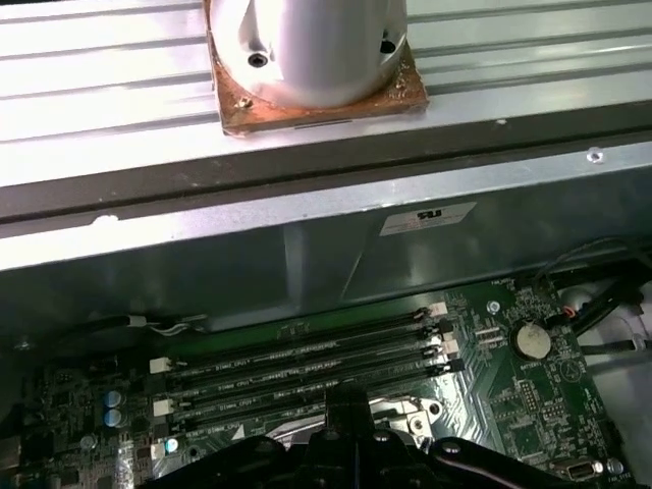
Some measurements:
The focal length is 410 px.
Work out how far pixel x=342, y=374 is from the camera's viewpoint. (Unit: inches) Digits only. Answer: 8.6
How far into the scene is pixel x=282, y=196, counting from the camera, in inches? Digits only. Answer: 3.5
Is pixel x=142, y=74 more than 20 inches from where the picture was taken? (yes/no) Answer: no
Please tell me the depth of pixel x=17, y=450 as seen from the camera. (Unit: inches) Digits only. Answer: 6.9
Depth reading at pixel x=310, y=416, in inches? Digits only. Answer: 8.2
dist pixel x=17, y=450 to pixel x=282, y=196, in inches? Digits only. Answer: 7.1
